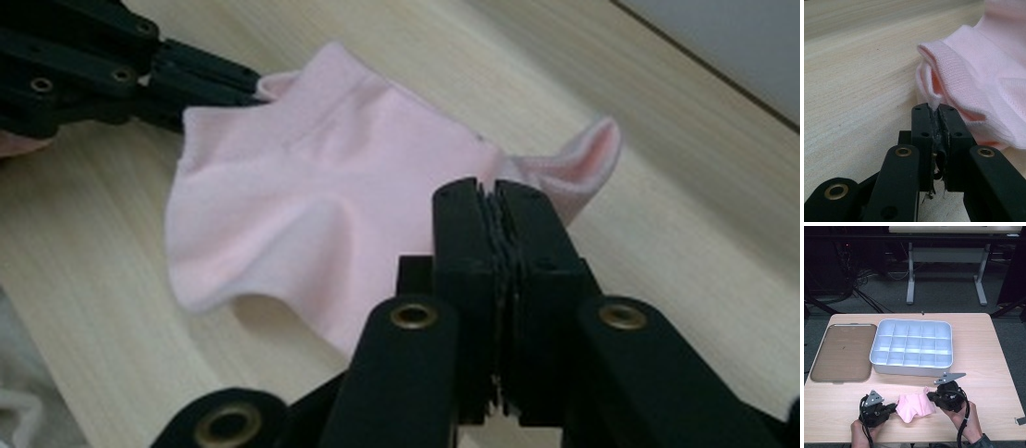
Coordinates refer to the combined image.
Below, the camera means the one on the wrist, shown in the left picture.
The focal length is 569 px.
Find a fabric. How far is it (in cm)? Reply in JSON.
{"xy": [316, 194], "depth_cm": 18.0}
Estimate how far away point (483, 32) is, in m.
0.22
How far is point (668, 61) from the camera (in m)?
0.20
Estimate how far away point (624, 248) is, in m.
0.18
